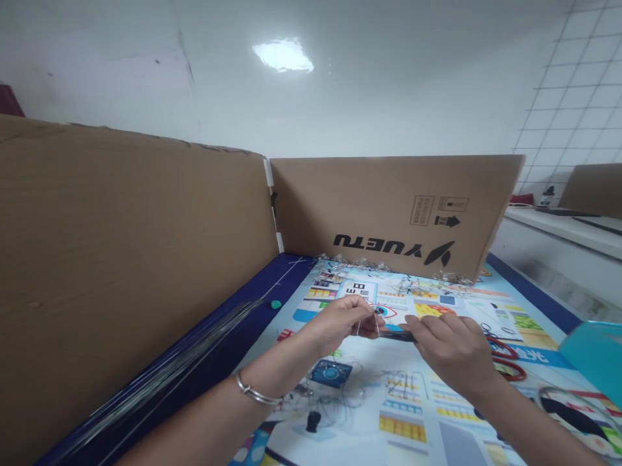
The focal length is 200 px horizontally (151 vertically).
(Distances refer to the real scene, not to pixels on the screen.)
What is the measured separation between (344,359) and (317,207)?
50.7 centimetres

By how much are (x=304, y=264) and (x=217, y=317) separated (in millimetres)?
324

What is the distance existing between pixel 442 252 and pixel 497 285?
0.705 ft

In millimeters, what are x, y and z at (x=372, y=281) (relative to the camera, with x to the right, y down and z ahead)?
(184, 190, 592)

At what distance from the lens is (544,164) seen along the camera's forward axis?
2.732 ft

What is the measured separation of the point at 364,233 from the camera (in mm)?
635

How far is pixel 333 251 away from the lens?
717 mm

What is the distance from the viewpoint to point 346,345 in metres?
0.375

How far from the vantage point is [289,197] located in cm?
69.9

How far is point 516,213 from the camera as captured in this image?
0.763 meters

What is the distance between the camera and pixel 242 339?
423 mm

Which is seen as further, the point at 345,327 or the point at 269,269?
the point at 269,269

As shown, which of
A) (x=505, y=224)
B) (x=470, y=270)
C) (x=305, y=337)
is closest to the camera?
(x=305, y=337)

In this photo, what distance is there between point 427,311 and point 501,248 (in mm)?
712

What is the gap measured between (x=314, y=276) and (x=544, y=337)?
1.751ft

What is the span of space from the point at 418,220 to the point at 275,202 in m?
0.484

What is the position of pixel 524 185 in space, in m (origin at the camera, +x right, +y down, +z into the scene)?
(1.074, -0.317, 0.905)

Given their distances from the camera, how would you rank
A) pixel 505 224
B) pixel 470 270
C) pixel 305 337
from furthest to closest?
1. pixel 505 224
2. pixel 470 270
3. pixel 305 337

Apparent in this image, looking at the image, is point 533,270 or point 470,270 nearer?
point 470,270

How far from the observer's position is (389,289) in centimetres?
54.1

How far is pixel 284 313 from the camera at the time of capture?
18.91 inches

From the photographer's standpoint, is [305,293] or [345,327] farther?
[305,293]

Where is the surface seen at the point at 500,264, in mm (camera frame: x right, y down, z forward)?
(766, 173, 745)
